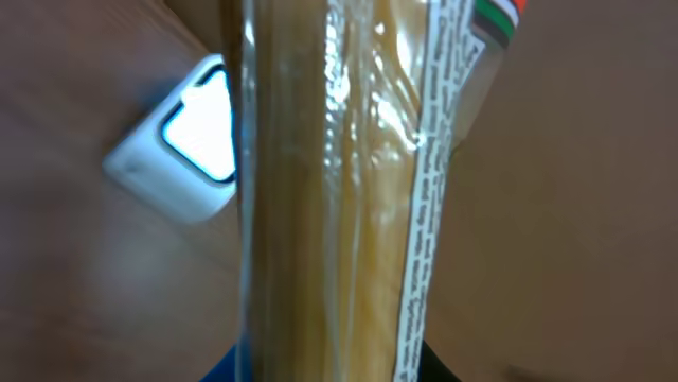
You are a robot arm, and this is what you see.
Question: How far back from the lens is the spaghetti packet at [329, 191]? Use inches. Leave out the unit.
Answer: 2.4

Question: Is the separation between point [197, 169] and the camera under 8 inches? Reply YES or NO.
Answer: NO

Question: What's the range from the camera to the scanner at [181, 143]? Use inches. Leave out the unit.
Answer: 10.4

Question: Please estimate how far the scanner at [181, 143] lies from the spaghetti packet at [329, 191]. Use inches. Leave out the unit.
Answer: 9.4

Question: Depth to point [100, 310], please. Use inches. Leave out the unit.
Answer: 10.6

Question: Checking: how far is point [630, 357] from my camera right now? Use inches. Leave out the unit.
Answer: 20.0

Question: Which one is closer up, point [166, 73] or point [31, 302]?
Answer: point [31, 302]

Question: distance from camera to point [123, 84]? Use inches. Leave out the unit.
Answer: 11.9

